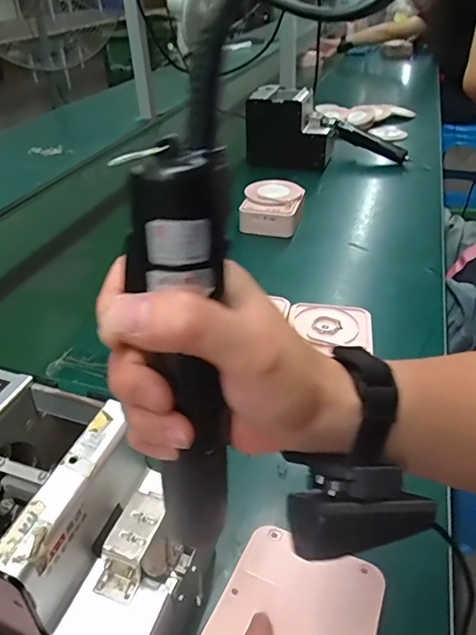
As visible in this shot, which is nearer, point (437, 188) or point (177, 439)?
point (177, 439)

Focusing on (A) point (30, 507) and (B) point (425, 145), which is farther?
(B) point (425, 145)

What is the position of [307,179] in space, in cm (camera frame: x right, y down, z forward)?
(14.1, -28.0, 102.0)

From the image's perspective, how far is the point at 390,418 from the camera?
0.243 metres

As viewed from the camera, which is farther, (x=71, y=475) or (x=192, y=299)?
(x=71, y=475)

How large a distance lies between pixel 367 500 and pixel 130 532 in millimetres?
155

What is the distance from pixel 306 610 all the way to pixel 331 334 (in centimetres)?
30.4

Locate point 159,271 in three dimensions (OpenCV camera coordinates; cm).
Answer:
(-3.0, -1.7, 18.8)

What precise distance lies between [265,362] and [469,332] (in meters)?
0.743

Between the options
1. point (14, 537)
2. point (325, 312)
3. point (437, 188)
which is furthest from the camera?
point (437, 188)

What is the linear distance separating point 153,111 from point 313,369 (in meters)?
1.446

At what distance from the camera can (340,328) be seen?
578 mm

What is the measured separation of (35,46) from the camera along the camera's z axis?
2313mm

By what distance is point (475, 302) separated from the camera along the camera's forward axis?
0.864m

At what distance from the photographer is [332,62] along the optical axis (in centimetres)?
257.4

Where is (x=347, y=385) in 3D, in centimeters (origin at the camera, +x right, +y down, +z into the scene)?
(5.2, 3.2, 24.0)

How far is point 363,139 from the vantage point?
1152 millimetres

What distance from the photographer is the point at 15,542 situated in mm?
259

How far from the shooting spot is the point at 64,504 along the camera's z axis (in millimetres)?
280

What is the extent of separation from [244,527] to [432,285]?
506 millimetres

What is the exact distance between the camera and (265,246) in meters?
0.845

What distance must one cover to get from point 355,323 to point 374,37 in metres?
2.216

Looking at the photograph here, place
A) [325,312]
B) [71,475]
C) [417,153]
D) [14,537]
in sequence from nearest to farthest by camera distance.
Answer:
[14,537] < [71,475] < [325,312] < [417,153]
